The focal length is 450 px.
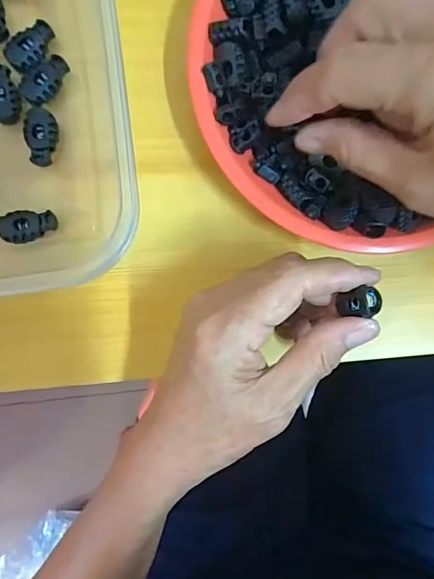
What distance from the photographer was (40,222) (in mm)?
247

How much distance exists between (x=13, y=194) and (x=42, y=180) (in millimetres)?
17

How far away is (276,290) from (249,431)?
0.216 feet

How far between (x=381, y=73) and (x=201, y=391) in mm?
145

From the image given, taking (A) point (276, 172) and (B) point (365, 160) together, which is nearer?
(B) point (365, 160)

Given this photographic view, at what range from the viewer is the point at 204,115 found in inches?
9.40

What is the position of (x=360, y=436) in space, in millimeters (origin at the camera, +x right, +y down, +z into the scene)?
(132, 135, 396)

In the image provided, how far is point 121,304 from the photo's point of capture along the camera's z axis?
25.8 centimetres

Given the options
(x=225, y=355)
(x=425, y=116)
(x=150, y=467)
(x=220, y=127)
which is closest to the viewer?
(x=425, y=116)

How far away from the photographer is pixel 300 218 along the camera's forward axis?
241 mm

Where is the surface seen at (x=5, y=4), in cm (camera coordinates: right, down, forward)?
(-11.2, -15.2, 25.6)

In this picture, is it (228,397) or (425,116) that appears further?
(228,397)

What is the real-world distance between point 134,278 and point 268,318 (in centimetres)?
9.9

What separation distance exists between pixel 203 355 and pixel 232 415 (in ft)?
0.105

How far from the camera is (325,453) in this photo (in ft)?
1.278

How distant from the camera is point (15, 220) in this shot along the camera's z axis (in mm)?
247

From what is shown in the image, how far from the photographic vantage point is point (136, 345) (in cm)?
25.9

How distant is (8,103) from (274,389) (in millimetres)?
202

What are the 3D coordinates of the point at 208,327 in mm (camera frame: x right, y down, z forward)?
(-3, 16, 189)

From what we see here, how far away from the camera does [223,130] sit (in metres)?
0.242

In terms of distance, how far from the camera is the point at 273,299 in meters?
0.189

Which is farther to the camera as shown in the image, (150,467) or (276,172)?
(276,172)

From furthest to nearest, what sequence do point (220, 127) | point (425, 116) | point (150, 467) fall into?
point (220, 127), point (150, 467), point (425, 116)
